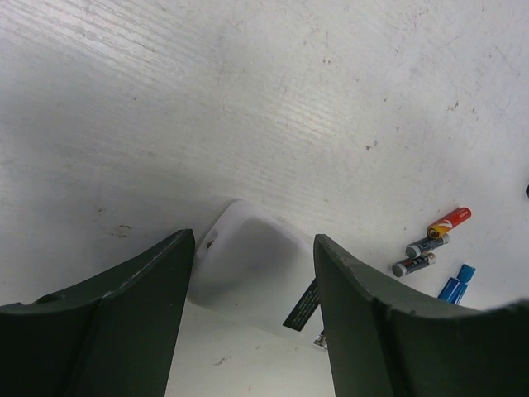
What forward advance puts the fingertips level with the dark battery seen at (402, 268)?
The approach depth from the fingertips to the dark battery seen at (402, 268) is about 3.6cm.
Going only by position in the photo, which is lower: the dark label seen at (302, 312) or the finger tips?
The dark label seen at (302, 312) is lower in the photo.
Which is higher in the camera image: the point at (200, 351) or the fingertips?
In the camera image, the fingertips appear higher than the point at (200, 351).
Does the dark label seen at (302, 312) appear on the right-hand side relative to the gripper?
yes
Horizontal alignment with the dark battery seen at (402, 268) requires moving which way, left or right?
For alignment with the dark battery seen at (402, 268), the direction of travel is right.
